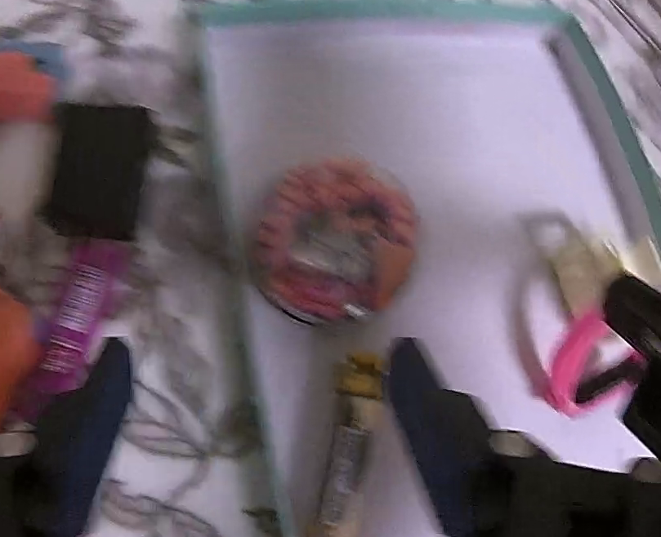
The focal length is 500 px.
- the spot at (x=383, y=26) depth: 25 cm
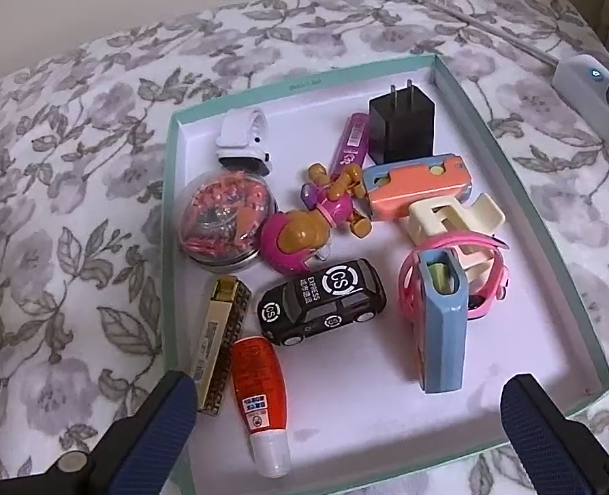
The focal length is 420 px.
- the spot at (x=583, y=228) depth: 25 cm
